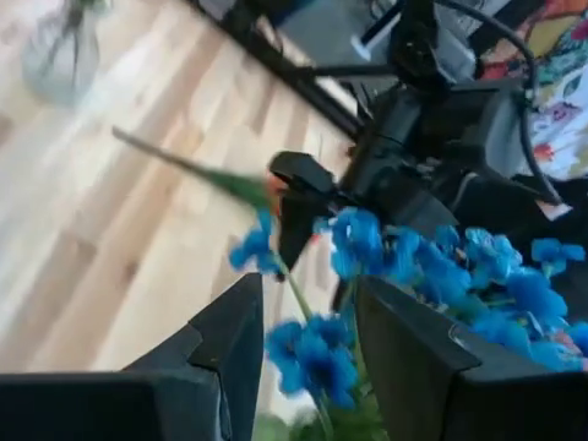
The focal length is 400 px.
Query: What's the camera's distance to the point at (7, 26), in inches? Just the number.
Result: 18
Query: what is distance of the blue sprig seen at (369, 265) to the camera
Answer in inches. Just the number.
Result: 8
Query: Depth check: which is nearer the camera, the point at (428, 337) or the point at (109, 208)?
Result: point at (428, 337)
Query: What margin of depth does the point at (556, 60) have over the point at (497, 102), in inches? Just the number.
Result: 94
